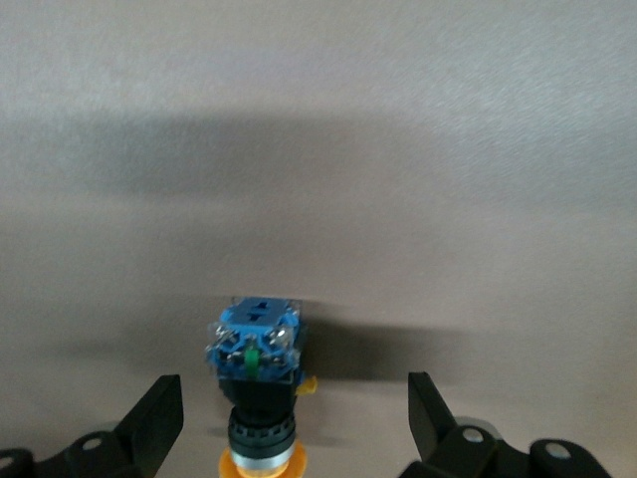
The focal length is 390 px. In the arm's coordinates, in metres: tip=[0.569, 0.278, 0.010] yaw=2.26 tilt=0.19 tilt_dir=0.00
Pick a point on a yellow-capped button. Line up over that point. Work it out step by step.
Yellow-capped button: at (255, 349)
Going straight down, the gripper lands at: (295, 380)
Offset right in the image ≈ -0.013 m
Offset up in the image ≈ 0.024 m
Image right, in the arm's axes = (cos(yaw), sin(yaw)) = (cos(2.26), sin(2.26)) = (-0.636, 0.772)
Image up, in the arm's axes = (-sin(yaw), cos(yaw)) = (-0.772, -0.636)
Move = offset right · image right + offset up · image up = -0.013 · (-0.636, 0.772) + 0.024 · (-0.772, -0.636) = (-0.010, -0.025) m
New position = tip + move = (0.569, 0.278) + (-0.010, -0.025) = (0.559, 0.253) m
Distance to move = √((-0.010)² + (-0.025)²) = 0.027 m
Lined up before the move (within 0.02 m)? 0.027 ≥ 0.02, so no
